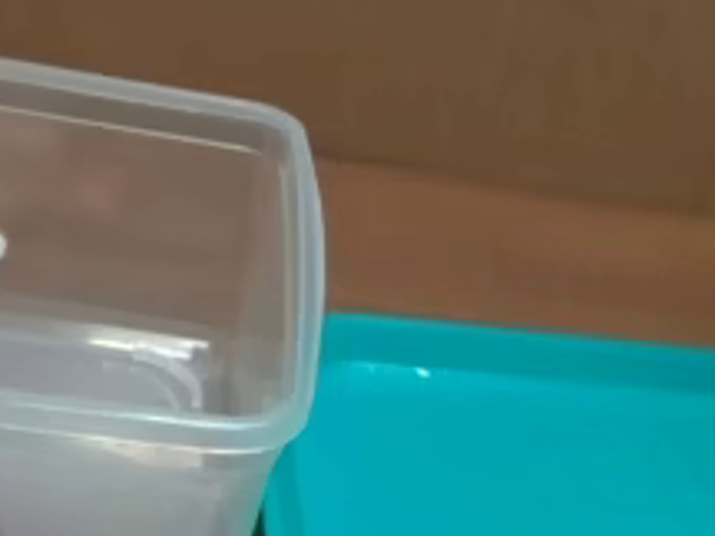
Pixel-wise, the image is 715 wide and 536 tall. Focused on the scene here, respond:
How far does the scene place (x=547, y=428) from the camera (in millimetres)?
424

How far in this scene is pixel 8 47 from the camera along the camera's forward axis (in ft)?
1.898

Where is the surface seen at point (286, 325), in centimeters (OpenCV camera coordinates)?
(-1.8, 1.5, 27.3)

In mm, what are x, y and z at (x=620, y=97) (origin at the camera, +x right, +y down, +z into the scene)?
(149, -96, 621)

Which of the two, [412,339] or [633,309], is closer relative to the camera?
[412,339]

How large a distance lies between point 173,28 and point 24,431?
0.398 metres

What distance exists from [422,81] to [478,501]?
11.59 inches

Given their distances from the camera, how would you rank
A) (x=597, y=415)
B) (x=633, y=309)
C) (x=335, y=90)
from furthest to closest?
1. (x=335, y=90)
2. (x=633, y=309)
3. (x=597, y=415)

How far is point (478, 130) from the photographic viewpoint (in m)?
0.624

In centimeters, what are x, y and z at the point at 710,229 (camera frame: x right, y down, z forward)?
(20.8, -2.2, 64.4)

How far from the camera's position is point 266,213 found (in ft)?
1.208

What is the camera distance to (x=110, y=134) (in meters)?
0.373

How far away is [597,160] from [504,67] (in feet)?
0.271

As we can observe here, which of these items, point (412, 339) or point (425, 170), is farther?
point (425, 170)

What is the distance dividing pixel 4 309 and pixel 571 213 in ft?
1.110

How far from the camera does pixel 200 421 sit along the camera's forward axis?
0.735 ft

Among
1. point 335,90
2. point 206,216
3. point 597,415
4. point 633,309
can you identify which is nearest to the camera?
point 206,216

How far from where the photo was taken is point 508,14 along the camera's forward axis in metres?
0.593

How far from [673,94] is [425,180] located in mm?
150

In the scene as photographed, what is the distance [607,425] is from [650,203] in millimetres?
256

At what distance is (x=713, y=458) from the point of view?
0.430 m

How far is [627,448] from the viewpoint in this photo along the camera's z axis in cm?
42.3

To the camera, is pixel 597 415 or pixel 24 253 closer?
pixel 24 253
